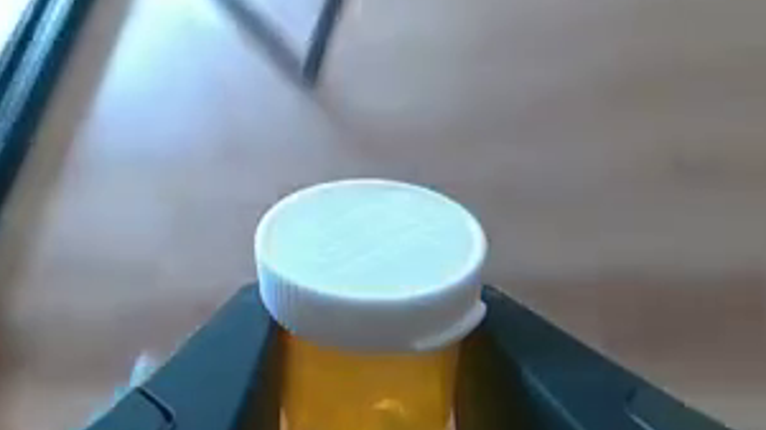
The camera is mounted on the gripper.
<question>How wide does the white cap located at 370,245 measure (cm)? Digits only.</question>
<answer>2.4</answer>
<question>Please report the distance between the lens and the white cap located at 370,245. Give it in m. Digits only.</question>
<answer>0.092</answer>
